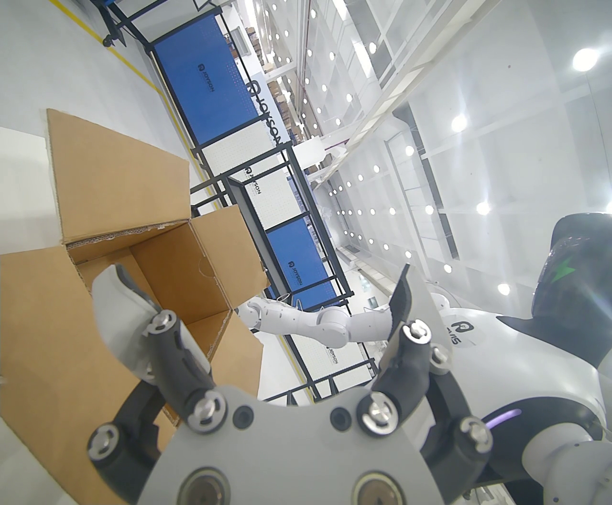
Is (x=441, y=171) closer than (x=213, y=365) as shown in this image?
No

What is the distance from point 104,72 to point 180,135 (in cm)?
115.4

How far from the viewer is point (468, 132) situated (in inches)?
150.57

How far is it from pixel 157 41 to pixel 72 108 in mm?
2453

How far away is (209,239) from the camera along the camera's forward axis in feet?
1.709

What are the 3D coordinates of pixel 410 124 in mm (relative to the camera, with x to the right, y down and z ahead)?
(2484, -2769, 4668)

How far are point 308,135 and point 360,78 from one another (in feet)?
6.386

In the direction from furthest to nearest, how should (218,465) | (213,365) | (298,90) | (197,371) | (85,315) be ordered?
(298,90)
(213,365)
(85,315)
(197,371)
(218,465)

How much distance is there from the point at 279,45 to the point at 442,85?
3.633 m

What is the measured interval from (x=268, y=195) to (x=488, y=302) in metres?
4.940

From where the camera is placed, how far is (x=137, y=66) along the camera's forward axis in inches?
92.63

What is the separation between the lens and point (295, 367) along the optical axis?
338.5 cm

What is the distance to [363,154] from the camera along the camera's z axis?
5917 mm

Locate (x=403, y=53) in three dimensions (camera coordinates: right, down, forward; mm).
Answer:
(1980, -3633, 3851)

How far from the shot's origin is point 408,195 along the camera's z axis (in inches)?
209.56

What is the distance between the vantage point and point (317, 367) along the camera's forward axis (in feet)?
11.517

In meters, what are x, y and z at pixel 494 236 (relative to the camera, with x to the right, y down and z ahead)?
(3.777, -0.378, 4.116)

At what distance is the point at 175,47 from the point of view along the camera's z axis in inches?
109.33

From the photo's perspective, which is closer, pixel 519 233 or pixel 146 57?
pixel 146 57

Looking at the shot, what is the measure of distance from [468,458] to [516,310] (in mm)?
5803

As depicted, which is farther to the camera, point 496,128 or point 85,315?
point 496,128

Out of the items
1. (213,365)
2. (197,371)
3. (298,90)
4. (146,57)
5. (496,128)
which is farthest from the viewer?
(298,90)

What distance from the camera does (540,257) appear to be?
353.9 centimetres
